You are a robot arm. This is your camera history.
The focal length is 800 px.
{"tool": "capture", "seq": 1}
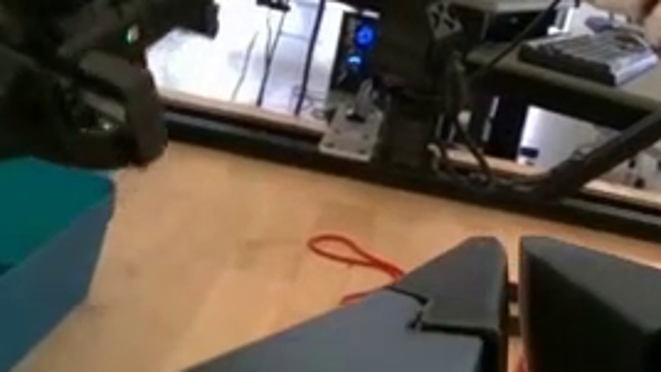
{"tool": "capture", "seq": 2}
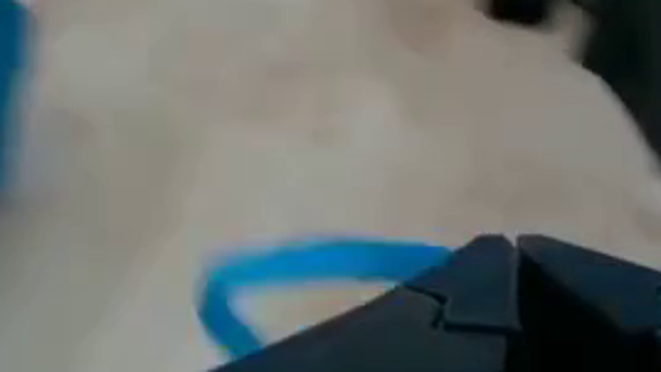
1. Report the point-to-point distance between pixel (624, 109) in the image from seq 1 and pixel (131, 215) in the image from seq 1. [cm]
80.7
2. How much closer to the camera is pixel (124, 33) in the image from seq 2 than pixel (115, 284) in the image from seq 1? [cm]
10.3
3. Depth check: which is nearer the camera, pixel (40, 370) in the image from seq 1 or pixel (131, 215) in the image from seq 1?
pixel (40, 370) in the image from seq 1
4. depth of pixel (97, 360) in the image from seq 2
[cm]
27.0
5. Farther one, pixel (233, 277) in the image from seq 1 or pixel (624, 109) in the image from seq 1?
pixel (624, 109) in the image from seq 1
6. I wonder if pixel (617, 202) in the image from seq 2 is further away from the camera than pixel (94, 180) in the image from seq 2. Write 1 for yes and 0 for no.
1
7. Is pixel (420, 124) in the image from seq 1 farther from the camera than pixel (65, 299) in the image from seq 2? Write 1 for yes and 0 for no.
1
